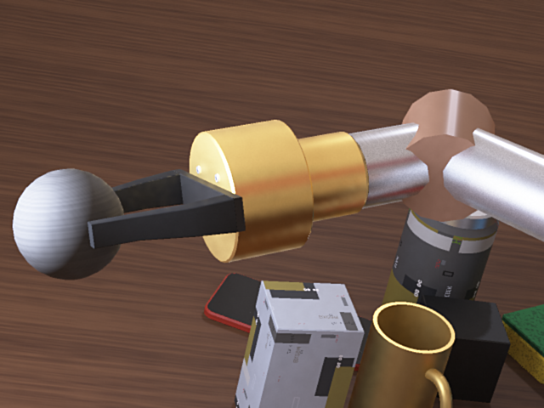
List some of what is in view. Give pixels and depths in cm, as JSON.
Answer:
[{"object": "box", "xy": [300, 347], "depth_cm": 108.0}]

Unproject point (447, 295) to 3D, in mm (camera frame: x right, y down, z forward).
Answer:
(161, 84, 1267)

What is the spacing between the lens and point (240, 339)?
1.259m

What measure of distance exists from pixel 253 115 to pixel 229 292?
1.271 ft

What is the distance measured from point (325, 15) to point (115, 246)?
1.170 meters

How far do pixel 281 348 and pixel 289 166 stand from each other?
27.2 centimetres

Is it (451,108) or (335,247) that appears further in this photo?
(335,247)

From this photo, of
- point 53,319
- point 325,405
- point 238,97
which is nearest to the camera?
point 325,405

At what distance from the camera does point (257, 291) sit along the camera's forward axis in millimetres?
1314

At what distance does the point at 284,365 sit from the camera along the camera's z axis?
3.565ft

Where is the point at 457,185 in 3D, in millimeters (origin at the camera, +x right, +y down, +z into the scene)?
(119, -12, 884)

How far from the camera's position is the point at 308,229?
0.855 m

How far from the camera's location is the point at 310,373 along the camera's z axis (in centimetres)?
109.7

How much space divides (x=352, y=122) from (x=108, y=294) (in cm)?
50.1

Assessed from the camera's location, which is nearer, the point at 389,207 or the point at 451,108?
the point at 451,108

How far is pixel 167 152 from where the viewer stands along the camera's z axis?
152.5 centimetres

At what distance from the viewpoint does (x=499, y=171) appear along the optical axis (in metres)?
0.855

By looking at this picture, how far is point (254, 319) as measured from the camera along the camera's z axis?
1.132 m
